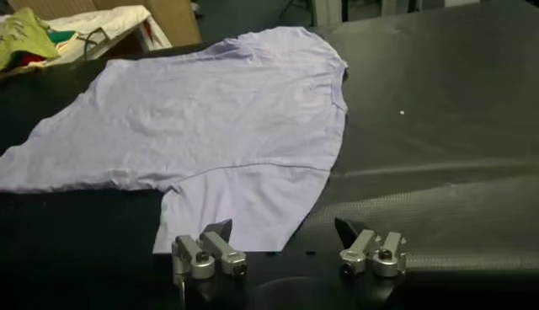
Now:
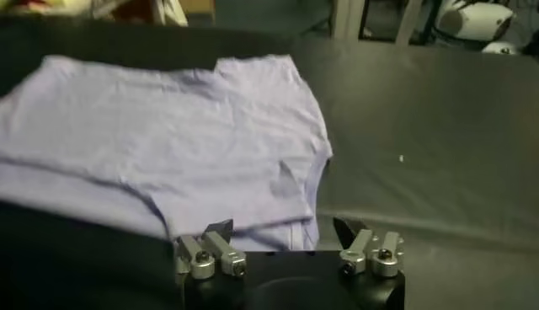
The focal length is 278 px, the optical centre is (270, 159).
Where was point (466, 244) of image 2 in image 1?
[487, 175]
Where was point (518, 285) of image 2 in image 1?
out of view
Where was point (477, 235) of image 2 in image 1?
[496, 165]
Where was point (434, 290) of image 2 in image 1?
[461, 224]
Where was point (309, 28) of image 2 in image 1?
hidden
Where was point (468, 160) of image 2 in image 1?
[471, 100]
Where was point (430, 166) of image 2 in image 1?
[433, 113]
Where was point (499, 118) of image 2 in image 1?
[494, 58]
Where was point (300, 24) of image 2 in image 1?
hidden
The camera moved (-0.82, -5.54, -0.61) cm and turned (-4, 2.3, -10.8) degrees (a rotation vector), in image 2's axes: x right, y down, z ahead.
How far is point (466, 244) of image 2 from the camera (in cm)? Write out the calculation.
Match in image 1: (487, 175)
Lens distortion: small
Without the rotation = (487, 175) rotated by (4, -2.3, 10.8) degrees = (464, 193)
Parallax in y = 193 − 244 = -51 px
Pixels from centre = 193 − 159 = 34 px
Depth = (focal length × move down − pixels from centre × move ahead) ÷ parallax = (278 × (-5.54) − 34 × (-0.61)) ÷ (-51) = (-1540.12 − (-20.74)) ÷ (-51) = -1519.38 ÷ (-51) = 29.8 cm
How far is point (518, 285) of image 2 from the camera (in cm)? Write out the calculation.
Match in image 1: out of view, so can't triangulate
Estimated depth ≈ 27.0 cm
